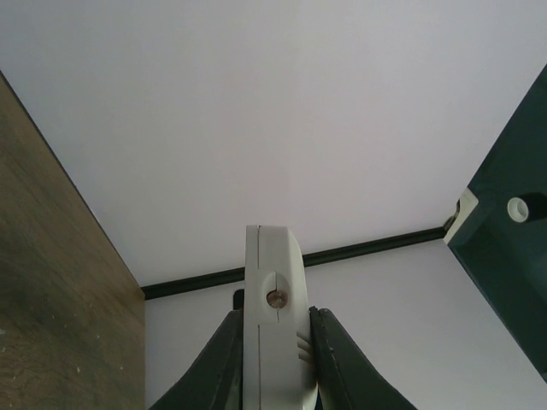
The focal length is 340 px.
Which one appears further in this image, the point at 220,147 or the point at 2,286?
the point at 220,147

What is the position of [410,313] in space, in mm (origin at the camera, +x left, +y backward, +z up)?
(-369, -918, -292)

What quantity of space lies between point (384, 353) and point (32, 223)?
803 mm

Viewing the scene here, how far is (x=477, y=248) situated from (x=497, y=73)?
8.387 feet

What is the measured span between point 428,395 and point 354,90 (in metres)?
0.716

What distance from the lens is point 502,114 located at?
774 millimetres

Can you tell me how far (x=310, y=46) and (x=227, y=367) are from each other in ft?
1.814

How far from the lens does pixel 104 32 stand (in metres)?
0.444

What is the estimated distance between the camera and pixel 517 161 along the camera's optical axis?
2312 mm

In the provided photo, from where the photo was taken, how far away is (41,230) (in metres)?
0.439

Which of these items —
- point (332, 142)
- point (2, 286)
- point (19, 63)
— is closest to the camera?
point (2, 286)

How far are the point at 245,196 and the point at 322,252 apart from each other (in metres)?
0.375

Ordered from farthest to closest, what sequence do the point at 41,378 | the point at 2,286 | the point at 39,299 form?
the point at 39,299, the point at 41,378, the point at 2,286

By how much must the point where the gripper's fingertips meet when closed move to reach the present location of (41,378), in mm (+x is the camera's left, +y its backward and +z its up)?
(272, -286, -162)

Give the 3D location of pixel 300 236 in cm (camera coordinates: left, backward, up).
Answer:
(-6.5, -93.4, -7.9)

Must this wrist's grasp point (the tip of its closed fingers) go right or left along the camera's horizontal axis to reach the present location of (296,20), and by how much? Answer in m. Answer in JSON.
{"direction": "right", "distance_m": 0.028}

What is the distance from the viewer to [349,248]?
1033 millimetres

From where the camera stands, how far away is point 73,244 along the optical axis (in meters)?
0.526

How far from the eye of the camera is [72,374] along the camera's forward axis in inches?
17.63

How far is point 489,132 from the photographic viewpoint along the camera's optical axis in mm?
812

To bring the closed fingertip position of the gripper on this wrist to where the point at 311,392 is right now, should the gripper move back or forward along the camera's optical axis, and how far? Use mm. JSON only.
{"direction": "back", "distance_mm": 19}

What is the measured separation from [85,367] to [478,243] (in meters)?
3.041

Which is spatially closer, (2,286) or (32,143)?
(2,286)

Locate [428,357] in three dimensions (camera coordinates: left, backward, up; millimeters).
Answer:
(-385, -841, -379)

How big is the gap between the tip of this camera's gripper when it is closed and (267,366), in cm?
2.0

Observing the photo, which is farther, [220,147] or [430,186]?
[430,186]

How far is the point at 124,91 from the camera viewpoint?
0.511 metres
